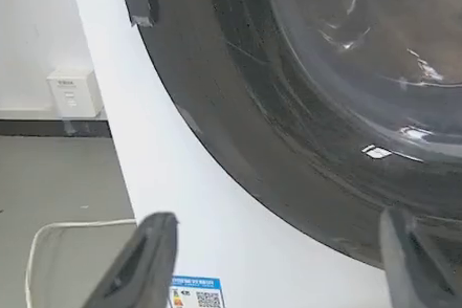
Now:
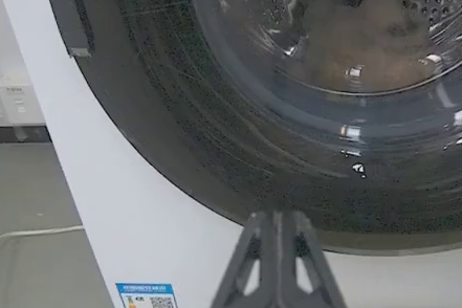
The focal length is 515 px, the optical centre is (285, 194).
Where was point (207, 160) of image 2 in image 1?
[270, 145]
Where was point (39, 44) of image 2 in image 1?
[101, 17]
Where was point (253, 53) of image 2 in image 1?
[323, 33]
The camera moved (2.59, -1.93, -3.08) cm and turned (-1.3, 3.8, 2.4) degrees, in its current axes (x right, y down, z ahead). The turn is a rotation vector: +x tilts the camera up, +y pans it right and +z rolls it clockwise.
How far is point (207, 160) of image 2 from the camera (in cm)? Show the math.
Match in image 1: (270, 145)
Lens distortion: small
With the camera's turn undone = (270, 145) rotated by (1.3, -3.8, -2.4) degrees = (233, 134)
Shift in x = 233 - 207 = 26 px
Pixels from centre = 233 - 285 = -52 px
Depth = (focal length * move right - pixels from centre * move ahead) / shift = (515 * 2.59 - (-52) * (-3.08)) / 26 = (1333.85 - 160.16) / 26 = 1173.69 / 26 = 45.1 cm
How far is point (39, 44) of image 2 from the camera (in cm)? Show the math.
Match in image 1: (101, 17)
Lens distortion: small
With the camera's turn undone = (101, 17) rotated by (1.3, -3.8, -2.4) degrees = (52, 8)
Shift in y = 8 - 44 = -36 px
Pixels from centre = 8 - 194 = -186 px
Depth = (focal length * move down - pixels from centre * move ahead) / shift = (515 * (-1.93) - (-186) * (-3.08)) / (-36) = (-993.95 - 572.88) / (-36) = -1566.83 / (-36) = 43.5 cm
